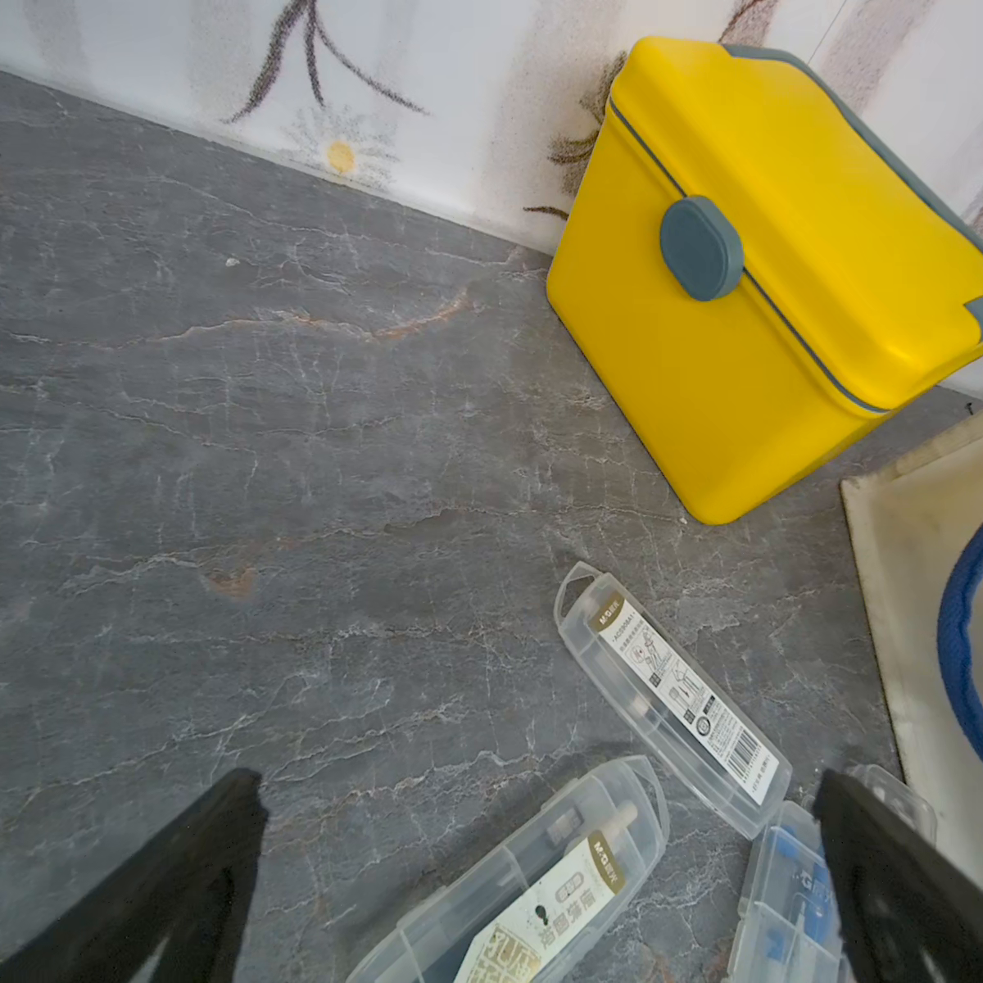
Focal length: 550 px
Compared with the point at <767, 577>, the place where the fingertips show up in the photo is lower.
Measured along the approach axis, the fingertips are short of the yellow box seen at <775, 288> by 18.7 centimeters.
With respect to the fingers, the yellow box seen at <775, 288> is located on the right.
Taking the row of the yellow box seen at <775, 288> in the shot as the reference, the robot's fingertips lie below it.
